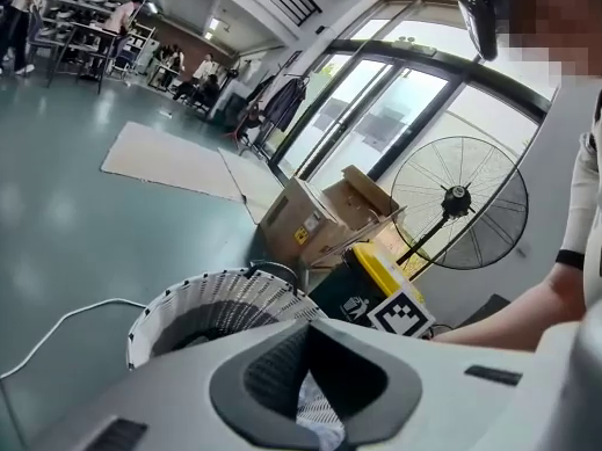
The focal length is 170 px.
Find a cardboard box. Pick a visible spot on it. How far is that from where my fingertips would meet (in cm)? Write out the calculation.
Where the fingertips would meet: at (320, 316), depth ≈ 11.0 cm
Cardboard box: at (307, 220), depth ≈ 101.1 cm
Ahead = object depth - fingertip depth = 101.1 - 11.0 = 90.1 cm
Right of the fingertips ≈ -0.9 cm
Down from the fingertips ≈ -13.9 cm
Straight-line distance = √(ahead² + right² + down²) = √(90.1² + (-0.9)² + (-13.9)²) = 91.2 cm
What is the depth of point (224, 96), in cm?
310.7
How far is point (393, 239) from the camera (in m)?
1.52
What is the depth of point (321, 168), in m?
2.19
